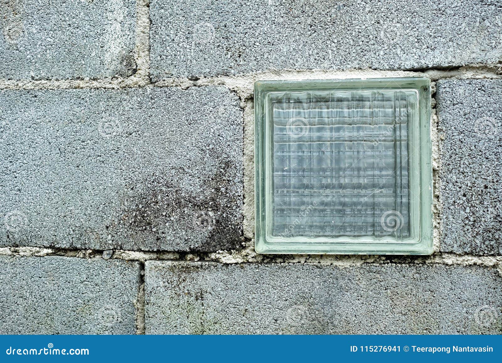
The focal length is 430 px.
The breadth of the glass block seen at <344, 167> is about 190 mm.
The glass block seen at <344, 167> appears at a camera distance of 459 mm.
